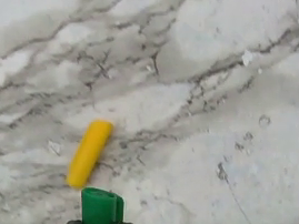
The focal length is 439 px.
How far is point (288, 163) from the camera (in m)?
0.230
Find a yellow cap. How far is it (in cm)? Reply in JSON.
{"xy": [89, 152], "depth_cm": 24.7}
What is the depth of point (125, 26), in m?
0.261
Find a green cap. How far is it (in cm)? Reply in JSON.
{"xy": [99, 211], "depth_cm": 14.2}
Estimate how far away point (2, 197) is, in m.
0.268
